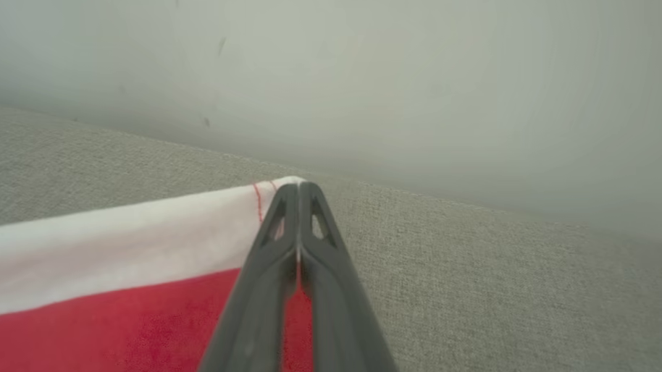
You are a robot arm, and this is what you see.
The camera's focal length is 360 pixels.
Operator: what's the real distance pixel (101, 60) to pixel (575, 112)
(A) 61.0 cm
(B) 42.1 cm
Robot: B
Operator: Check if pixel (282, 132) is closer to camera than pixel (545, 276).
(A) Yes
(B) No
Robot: B
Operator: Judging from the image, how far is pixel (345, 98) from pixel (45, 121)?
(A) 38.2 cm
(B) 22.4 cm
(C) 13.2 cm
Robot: B
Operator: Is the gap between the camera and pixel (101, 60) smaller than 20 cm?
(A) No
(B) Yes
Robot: A
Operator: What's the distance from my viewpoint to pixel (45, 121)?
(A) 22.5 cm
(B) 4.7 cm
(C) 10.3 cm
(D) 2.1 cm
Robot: A
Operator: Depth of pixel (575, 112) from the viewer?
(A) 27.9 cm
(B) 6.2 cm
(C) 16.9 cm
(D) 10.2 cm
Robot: A
